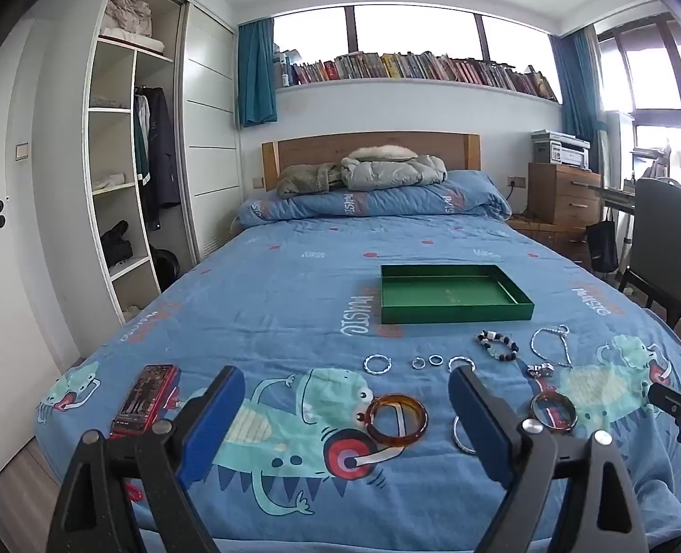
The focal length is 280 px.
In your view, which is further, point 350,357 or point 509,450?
point 350,357

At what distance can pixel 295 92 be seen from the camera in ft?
5.799

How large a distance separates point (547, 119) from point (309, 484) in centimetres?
262.5

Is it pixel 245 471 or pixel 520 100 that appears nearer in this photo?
pixel 245 471

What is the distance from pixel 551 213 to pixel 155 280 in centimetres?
245.9

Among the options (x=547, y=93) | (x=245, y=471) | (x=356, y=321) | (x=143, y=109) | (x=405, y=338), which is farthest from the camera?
(x=547, y=93)

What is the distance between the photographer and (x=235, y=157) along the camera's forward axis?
192.9 cm

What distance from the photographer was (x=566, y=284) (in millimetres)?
578

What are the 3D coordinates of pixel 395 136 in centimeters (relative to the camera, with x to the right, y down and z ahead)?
(37.2, -97.6, 177.2)

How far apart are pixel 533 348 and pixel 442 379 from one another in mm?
179

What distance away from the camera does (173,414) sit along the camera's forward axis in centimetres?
32.3

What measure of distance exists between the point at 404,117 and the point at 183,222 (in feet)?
5.307

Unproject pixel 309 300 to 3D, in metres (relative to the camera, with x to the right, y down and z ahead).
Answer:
(-0.067, 0.052, 0.602)

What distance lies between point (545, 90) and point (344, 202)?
1.958 metres

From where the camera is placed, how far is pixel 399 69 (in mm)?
1636

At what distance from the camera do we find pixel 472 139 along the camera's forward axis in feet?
5.535

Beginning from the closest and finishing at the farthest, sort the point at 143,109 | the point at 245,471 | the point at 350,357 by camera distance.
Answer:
the point at 245,471 < the point at 350,357 < the point at 143,109

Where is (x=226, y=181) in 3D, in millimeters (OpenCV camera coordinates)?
(-810, -676, 1812)

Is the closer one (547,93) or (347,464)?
(347,464)

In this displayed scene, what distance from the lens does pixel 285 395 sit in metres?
0.356

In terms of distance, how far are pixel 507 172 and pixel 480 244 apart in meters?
1.332

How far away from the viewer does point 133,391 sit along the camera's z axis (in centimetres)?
35.8

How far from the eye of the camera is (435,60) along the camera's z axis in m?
1.567
